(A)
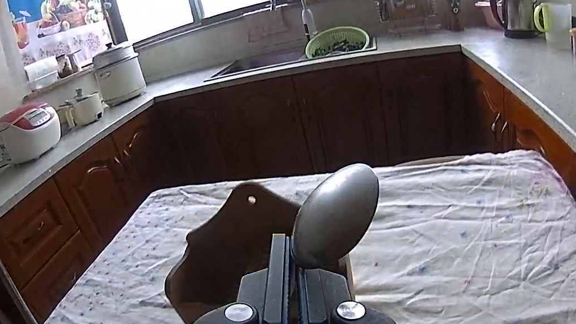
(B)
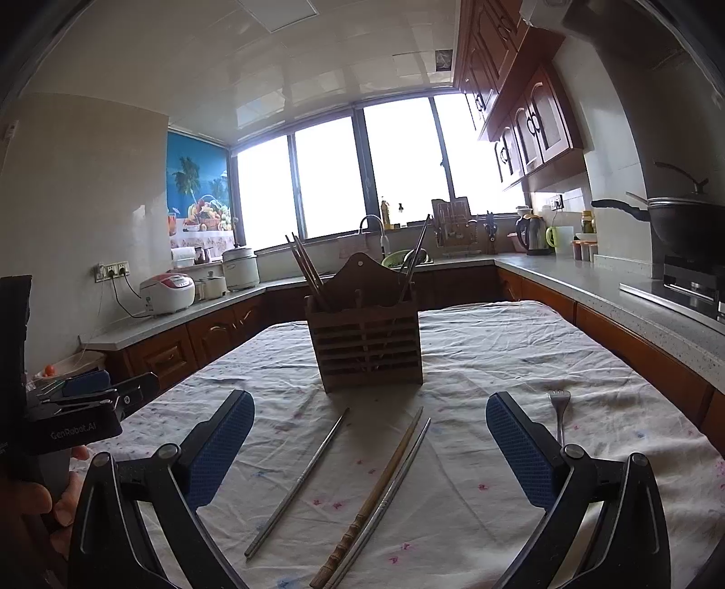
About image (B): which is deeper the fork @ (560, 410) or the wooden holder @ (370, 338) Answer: wooden holder
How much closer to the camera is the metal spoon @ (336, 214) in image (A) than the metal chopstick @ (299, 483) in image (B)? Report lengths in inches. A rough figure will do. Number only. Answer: 4
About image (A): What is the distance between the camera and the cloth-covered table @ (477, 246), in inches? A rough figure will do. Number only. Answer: 15
